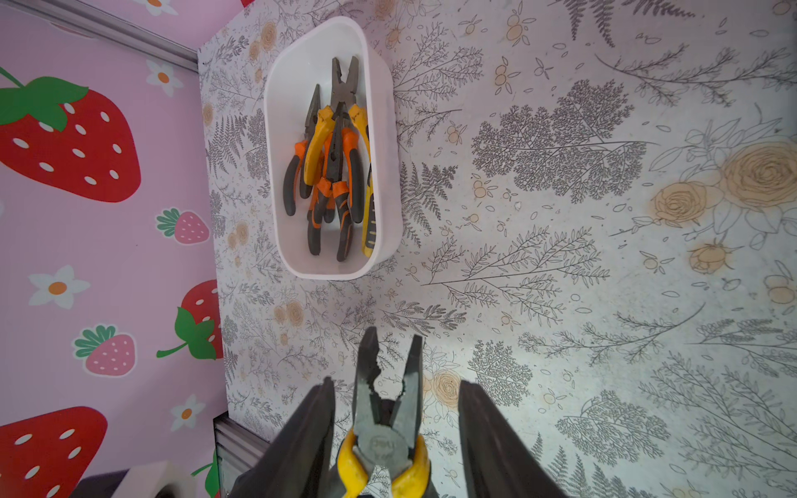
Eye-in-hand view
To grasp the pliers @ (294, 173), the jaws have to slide left.
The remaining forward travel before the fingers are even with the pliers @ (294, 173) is 286 mm.
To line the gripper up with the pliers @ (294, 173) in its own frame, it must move 5 mm up.
